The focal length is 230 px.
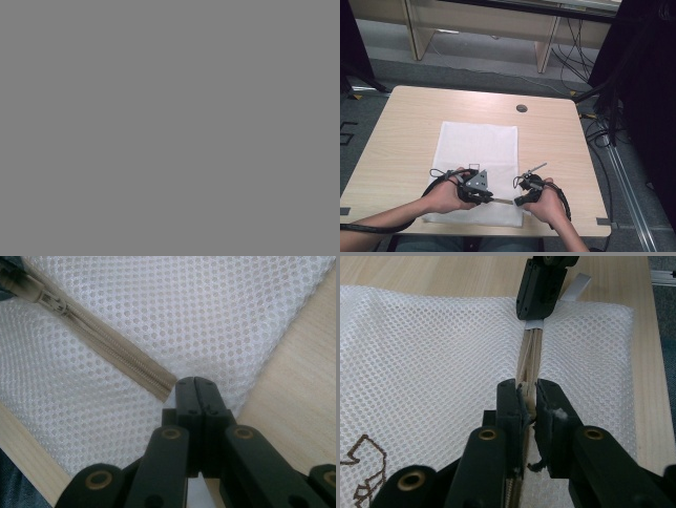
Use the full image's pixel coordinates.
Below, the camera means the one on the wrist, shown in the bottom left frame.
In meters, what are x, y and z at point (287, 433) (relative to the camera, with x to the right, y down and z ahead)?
(0.055, 0.024, 0.104)

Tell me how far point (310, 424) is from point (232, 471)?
2.44 inches

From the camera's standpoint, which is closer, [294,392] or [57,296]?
[294,392]

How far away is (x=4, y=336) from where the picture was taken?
5.22 inches

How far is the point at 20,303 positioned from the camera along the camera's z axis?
5.07 inches

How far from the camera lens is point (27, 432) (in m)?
0.135

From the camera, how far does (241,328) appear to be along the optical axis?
0.107 m

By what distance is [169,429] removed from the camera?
67 millimetres

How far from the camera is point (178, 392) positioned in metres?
0.083

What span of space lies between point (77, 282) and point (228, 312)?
0.082 meters

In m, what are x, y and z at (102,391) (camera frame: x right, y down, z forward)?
(-0.033, 0.005, 0.117)

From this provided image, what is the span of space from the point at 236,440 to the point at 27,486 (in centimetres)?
19.9

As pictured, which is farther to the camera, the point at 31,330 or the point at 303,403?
the point at 31,330

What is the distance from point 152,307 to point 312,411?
0.091 meters

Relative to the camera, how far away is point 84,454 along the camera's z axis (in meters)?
0.117

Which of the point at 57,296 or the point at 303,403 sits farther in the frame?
the point at 57,296

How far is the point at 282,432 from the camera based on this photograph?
104mm

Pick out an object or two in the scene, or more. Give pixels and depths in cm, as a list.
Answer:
- zipper (124, 359): 11.6 cm
